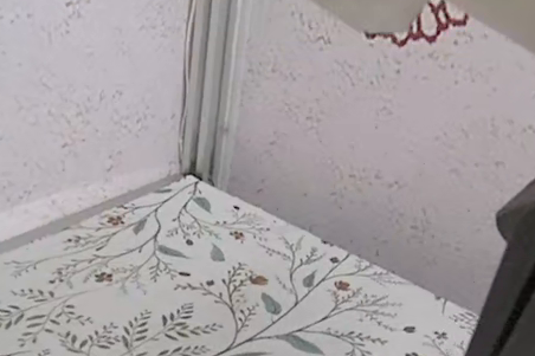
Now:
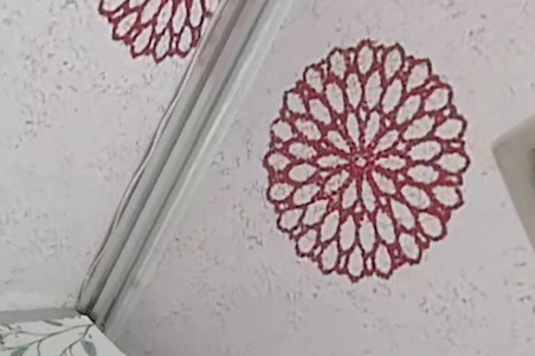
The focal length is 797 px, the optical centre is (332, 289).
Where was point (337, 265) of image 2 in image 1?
[411, 31]
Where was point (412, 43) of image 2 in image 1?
out of view
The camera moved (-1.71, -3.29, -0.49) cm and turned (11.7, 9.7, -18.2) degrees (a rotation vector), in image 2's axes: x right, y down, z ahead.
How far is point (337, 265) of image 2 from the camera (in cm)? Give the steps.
Match in image 1: (411, 31)
Lens distortion: small, but non-square pixels can throw off triangulation
Depth ≈ 76.1 cm
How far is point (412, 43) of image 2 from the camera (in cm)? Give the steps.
Match in image 1: out of view, so can't triangulate
Depth ≈ 72.1 cm
